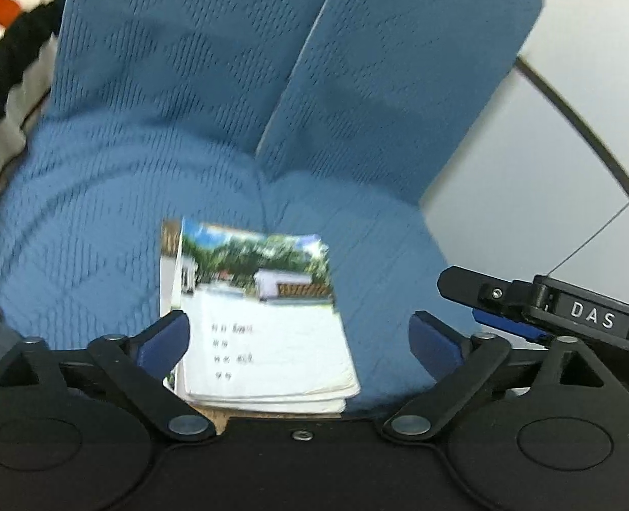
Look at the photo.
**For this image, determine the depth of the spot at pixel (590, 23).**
17.8 inches

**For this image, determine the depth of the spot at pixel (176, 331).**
4.9 inches

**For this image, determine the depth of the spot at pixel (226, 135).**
23.4 inches

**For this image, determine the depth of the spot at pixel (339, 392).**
14.9 inches

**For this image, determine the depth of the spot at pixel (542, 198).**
24.0 inches

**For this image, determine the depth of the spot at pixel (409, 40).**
19.4 inches

